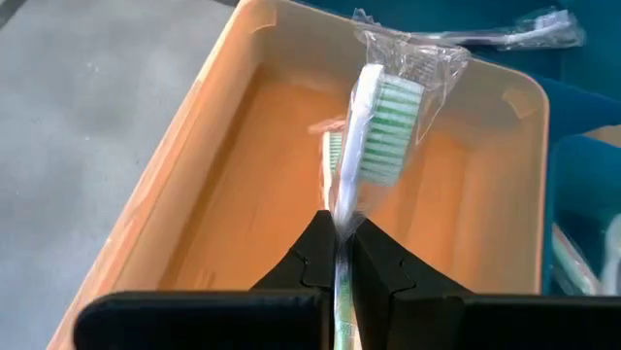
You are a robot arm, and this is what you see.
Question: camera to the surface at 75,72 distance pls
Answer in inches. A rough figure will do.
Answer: 47in

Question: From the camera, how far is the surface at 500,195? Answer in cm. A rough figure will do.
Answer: 19cm

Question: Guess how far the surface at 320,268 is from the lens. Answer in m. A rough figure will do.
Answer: 0.07m

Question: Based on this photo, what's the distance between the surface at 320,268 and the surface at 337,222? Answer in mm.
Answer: 28mm

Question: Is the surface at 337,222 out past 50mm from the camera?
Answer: yes

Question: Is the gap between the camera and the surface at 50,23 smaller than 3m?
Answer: yes

